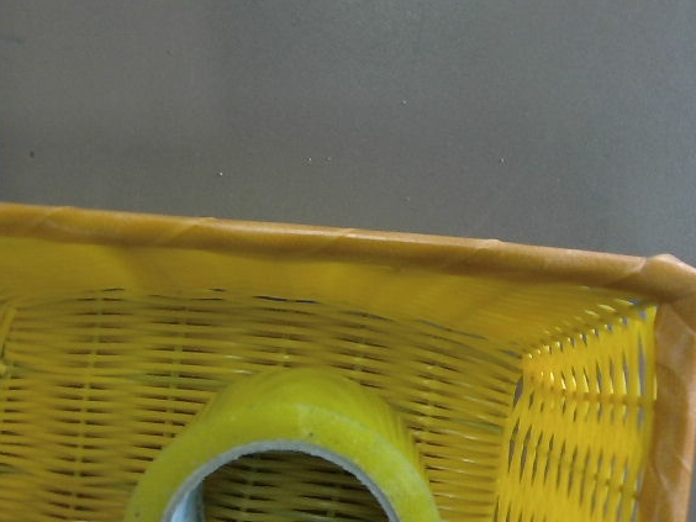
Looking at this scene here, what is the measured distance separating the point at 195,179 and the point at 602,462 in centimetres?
18.9

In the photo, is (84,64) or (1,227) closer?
(1,227)

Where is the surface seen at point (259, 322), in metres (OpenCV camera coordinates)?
(-0.036, 0.025, 0.233)

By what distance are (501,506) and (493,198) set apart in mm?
126

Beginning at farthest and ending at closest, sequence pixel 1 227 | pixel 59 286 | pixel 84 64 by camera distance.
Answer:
pixel 84 64, pixel 59 286, pixel 1 227

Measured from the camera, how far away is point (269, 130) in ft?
0.792

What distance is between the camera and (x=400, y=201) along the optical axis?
0.241m

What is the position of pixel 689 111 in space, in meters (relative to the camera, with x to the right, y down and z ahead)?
(0.140, -0.062, 0.237)

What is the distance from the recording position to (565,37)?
23.8 centimetres

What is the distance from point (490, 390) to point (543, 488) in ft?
0.130

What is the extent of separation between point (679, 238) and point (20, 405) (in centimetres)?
28.2

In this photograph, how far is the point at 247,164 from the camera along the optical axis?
24.2 cm

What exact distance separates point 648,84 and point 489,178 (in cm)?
7.5

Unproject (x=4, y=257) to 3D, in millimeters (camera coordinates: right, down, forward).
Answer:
(-119, -1, 194)

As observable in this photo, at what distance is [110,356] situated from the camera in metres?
0.234

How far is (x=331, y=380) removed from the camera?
0.223 metres

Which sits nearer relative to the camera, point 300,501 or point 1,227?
point 1,227

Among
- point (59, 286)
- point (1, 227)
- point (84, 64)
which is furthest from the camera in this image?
point (84, 64)

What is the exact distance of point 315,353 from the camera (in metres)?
0.233

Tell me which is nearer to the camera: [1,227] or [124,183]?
[1,227]

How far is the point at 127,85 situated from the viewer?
242 millimetres

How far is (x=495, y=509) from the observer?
23.6cm

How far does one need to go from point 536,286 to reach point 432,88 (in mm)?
101
